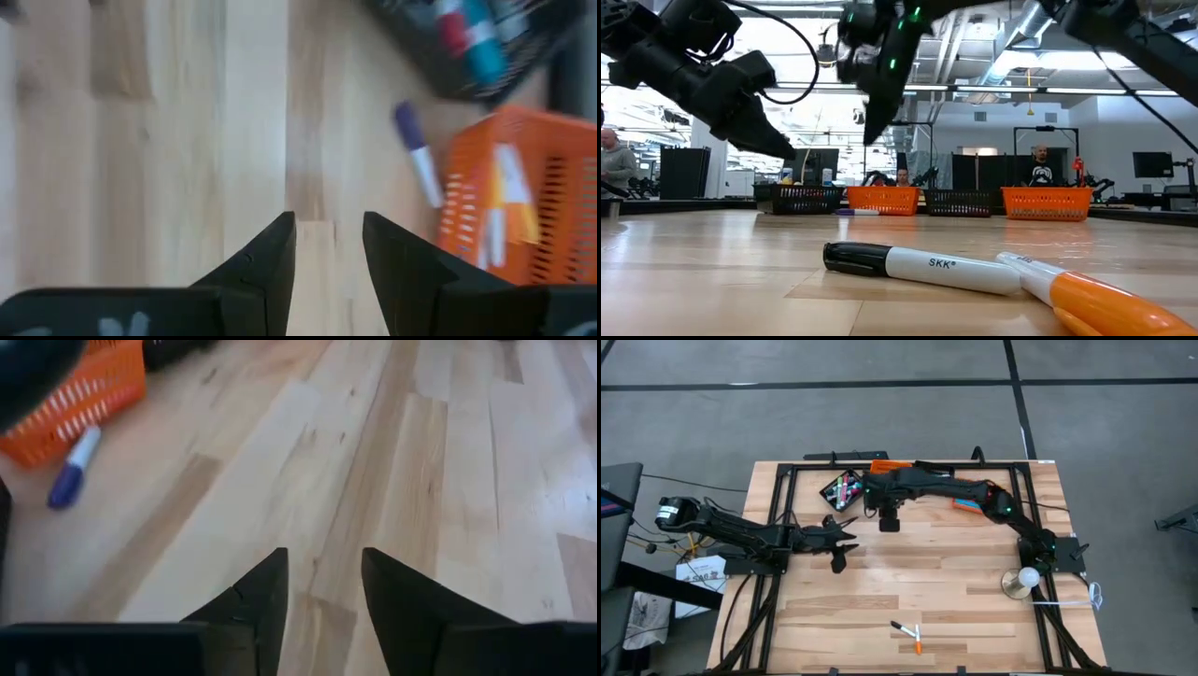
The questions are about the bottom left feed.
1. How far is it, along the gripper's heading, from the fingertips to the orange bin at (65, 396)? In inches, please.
5.7 inches
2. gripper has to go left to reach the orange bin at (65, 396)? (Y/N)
Y
